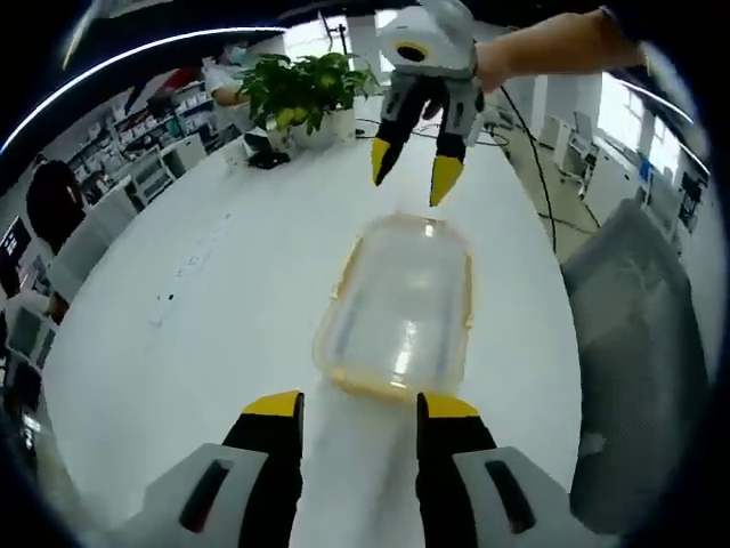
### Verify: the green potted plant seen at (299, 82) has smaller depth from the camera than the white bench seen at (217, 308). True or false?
false

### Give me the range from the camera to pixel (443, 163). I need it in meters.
Somewhere near 0.180 meters.

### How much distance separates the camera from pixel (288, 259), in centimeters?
Close to 32.8 centimeters.

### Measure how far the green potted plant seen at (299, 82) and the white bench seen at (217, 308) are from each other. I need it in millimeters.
About 559 millimeters, straight-line.

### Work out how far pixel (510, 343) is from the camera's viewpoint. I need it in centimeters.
22.2 centimeters.

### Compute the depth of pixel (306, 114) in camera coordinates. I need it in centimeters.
Somewhere near 47.8 centimeters.

